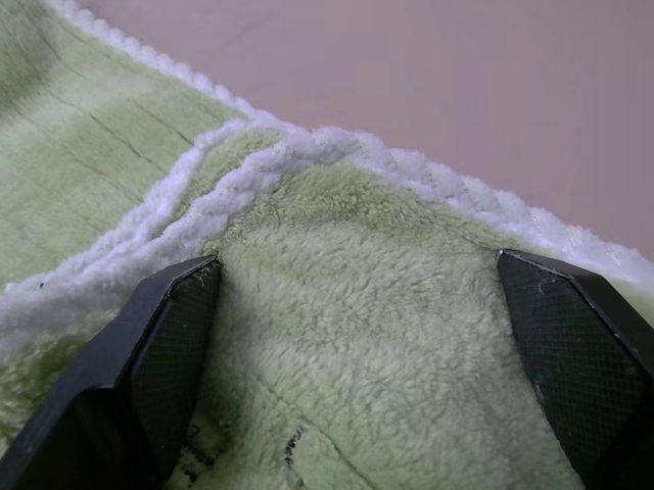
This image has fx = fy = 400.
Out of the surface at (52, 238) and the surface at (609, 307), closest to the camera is the surface at (609, 307).
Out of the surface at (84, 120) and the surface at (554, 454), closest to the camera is the surface at (554, 454).
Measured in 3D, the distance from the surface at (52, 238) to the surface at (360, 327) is 8.1 centimeters.
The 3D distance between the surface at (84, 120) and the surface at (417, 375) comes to 12.2 centimeters.
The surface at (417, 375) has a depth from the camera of 7.9 centimeters.
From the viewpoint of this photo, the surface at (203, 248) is 9.7 centimeters away.
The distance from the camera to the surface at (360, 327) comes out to 8.7 centimeters.
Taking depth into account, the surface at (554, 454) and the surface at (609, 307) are 3.0 centimeters apart.
